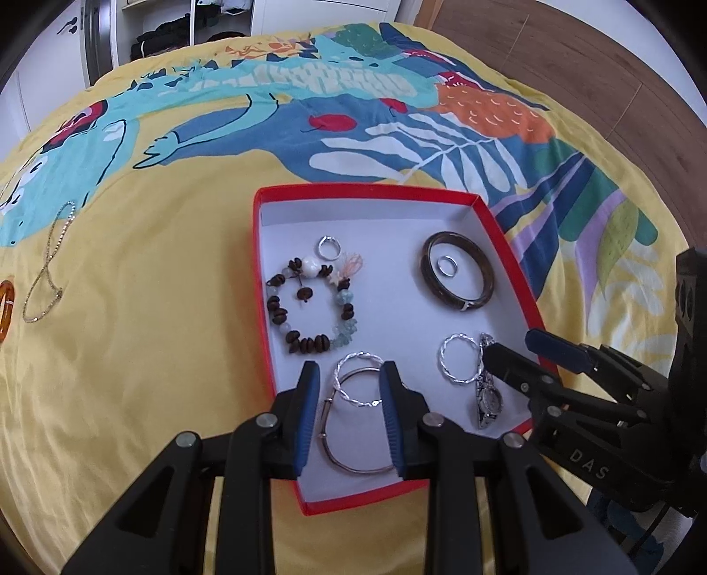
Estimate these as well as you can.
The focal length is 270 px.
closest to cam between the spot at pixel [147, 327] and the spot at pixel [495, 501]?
the spot at pixel [495, 501]
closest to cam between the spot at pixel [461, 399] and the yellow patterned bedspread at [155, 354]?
the yellow patterned bedspread at [155, 354]
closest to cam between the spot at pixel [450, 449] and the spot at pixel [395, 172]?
the spot at pixel [450, 449]
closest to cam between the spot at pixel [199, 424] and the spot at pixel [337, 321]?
the spot at pixel [199, 424]
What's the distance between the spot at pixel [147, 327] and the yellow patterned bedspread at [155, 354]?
approx. 22 millimetres
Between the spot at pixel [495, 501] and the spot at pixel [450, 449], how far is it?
approx. 23 millimetres
